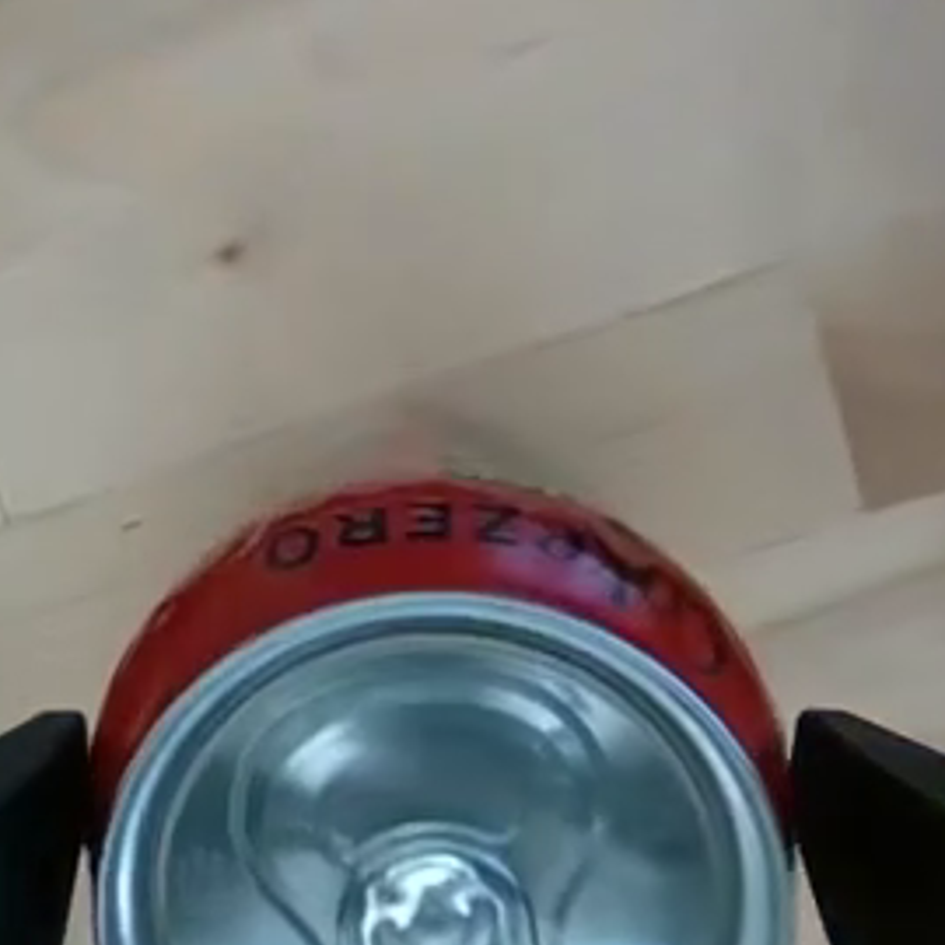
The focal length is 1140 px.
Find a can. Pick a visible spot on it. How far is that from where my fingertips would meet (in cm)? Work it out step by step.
Where the fingertips would meet: at (426, 759), depth ≈ 11.0 cm
Can: at (446, 876), depth ≈ 9.6 cm
Ahead = object depth − fingertip depth = 9.6 − 11.0 = -1.4 cm
Right of the fingertips ≈ 0.0 cm
Down from the fingertips ≈ 0.8 cm
Straight-line distance = √(ahead² + right² + down²) = √((-1.4)² + 0.0² + 0.8²) = 1.6 cm
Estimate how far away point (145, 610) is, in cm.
21.3
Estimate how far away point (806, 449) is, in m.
0.197
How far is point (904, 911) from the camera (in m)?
0.086
